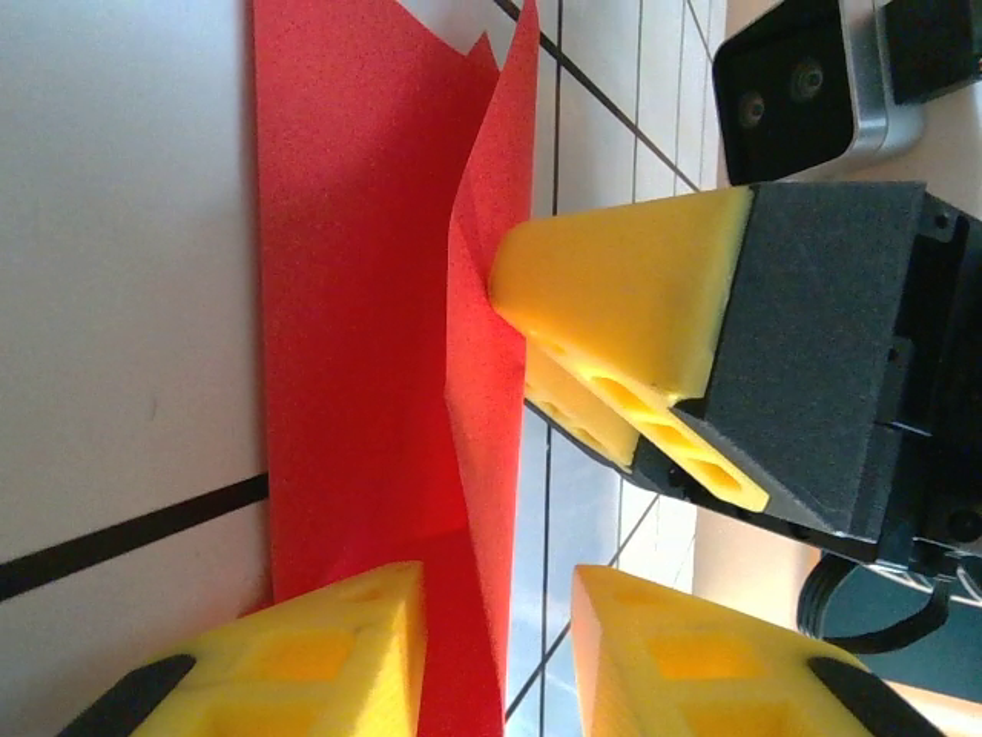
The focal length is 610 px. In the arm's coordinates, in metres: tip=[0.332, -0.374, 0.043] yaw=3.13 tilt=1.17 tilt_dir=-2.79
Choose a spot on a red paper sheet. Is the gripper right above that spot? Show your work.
Red paper sheet: pixel (396, 137)
Going straight down, the gripper lands at: (336, 556)
Gap right in the image ≈ 0.019 m
Gap up in the image ≈ 0.075 m
Image right, in the arm's axes = (cos(yaw), sin(yaw)) = (cos(3.13), sin(3.13)) = (-1.000, 0.012)
Image up, in the arm's axes = (-sin(yaw), cos(yaw)) = (-0.012, -1.000)
Move = gap right × image right + gap up × image up = 0.019 × (-1.000, 0.012) + 0.075 × (-0.012, -1.000) = (-0.020, -0.075) m
Target = tip + move = (0.332, -0.374) + (-0.020, -0.075) = (0.312, -0.449) m
Distance to move = √((-0.020)² + (-0.075)²) = 0.078 m
Lined up (within 0.02 m)? 0.078 ≥ 0.02, so no
